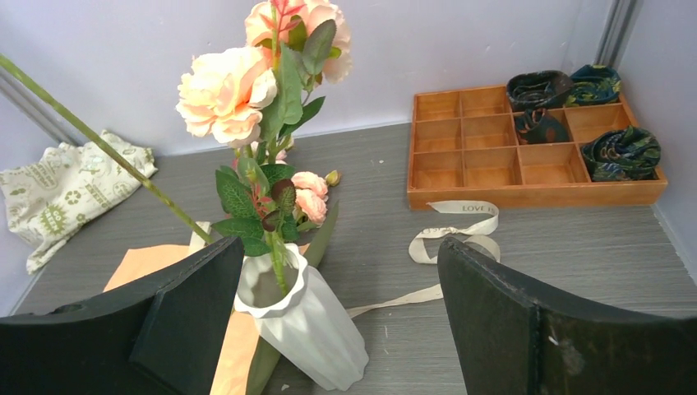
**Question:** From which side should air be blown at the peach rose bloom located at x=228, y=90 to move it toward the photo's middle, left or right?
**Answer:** left

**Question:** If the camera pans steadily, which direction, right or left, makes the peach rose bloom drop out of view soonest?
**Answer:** right

